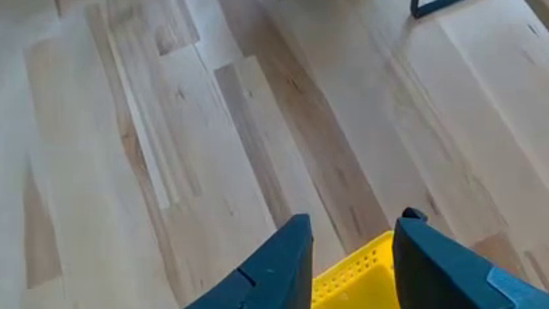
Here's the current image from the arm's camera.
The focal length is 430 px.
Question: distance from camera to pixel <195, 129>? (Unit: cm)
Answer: 41.4cm

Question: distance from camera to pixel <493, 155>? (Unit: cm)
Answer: 36.1cm

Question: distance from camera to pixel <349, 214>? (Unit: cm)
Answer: 36.3cm

